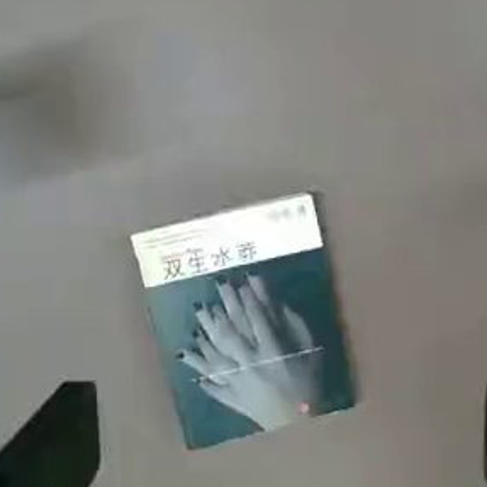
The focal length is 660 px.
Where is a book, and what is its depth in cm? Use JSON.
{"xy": [243, 306], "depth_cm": 60.2}
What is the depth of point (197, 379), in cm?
60.3
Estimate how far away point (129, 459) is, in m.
0.653
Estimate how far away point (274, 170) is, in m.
0.608
